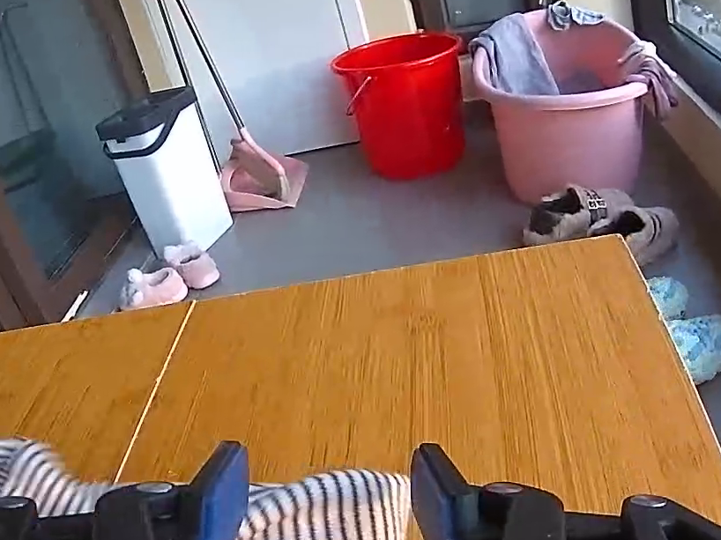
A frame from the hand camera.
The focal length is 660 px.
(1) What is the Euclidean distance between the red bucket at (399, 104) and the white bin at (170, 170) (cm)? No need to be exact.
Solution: Approx. 58 cm.
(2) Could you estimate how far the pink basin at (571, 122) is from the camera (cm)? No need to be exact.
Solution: Approx. 122 cm.
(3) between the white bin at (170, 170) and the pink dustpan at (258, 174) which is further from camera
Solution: The pink dustpan.
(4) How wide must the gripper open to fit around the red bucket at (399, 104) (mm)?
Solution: Approx. 284 mm.
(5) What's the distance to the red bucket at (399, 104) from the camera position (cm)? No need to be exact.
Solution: Approx. 155 cm.
